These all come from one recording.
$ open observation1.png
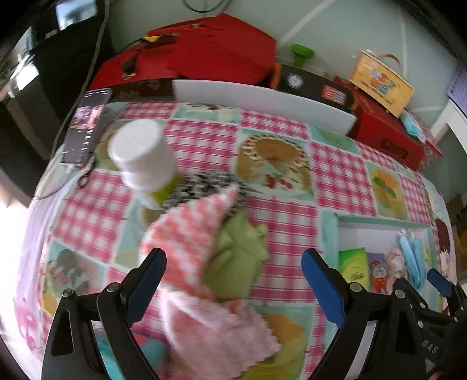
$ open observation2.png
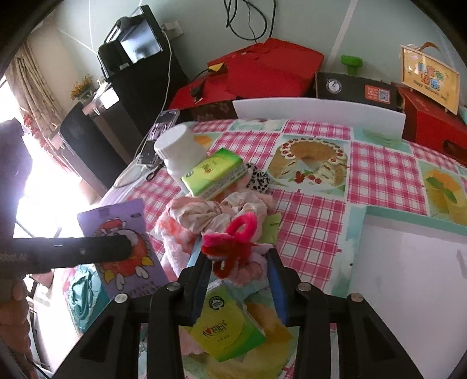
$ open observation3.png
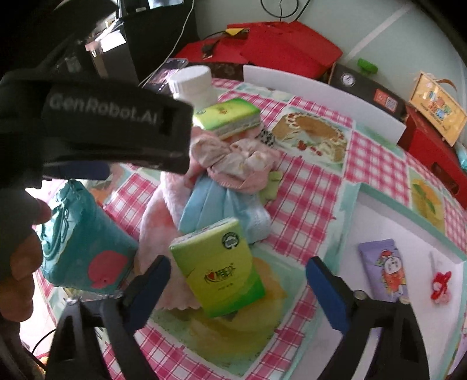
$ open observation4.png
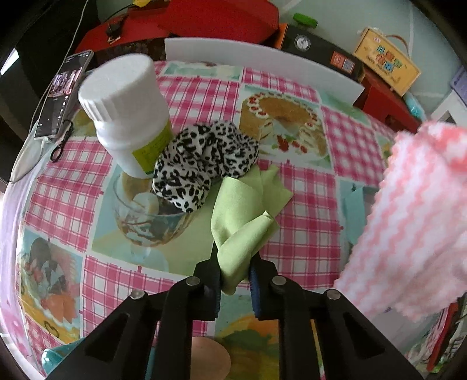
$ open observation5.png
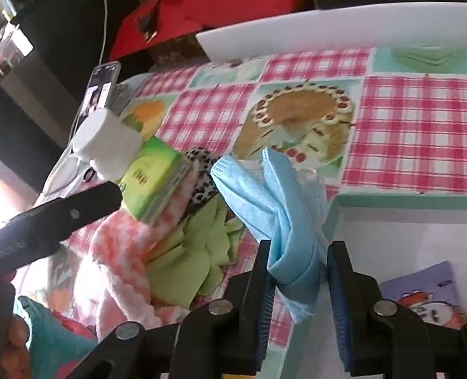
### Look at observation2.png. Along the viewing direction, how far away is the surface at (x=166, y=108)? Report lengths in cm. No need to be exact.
about 55 cm

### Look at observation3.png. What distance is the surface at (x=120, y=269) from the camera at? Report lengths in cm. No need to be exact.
about 14 cm

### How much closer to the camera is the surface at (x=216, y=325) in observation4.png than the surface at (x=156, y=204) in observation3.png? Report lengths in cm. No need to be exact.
3 cm

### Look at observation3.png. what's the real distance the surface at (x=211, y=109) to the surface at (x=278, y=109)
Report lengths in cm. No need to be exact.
about 15 cm

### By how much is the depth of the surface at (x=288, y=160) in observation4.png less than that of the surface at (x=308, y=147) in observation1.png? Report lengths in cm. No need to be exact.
9 cm

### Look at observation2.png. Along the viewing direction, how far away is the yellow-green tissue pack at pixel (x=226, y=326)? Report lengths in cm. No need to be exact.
about 10 cm

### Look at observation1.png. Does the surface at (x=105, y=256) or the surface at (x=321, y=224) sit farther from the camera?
the surface at (x=321, y=224)

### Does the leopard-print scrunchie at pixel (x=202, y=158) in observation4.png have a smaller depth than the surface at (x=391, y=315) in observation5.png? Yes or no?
no

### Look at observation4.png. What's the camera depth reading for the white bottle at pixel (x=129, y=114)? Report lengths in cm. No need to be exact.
about 8 cm

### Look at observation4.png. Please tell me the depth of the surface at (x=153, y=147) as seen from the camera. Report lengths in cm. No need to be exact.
about 11 cm

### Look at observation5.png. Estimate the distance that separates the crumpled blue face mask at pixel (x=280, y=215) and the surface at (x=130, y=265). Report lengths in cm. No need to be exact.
about 15 cm

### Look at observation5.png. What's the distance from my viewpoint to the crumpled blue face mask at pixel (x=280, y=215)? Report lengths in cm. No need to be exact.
about 12 cm

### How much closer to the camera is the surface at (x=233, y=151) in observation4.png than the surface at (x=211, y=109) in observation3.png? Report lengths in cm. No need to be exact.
3 cm

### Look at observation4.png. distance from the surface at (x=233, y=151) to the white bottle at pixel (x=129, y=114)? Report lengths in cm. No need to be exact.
about 8 cm

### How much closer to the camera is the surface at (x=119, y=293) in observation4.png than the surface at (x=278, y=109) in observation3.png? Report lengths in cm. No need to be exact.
15 cm

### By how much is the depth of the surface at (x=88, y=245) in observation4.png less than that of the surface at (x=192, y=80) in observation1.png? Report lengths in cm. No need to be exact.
18 cm

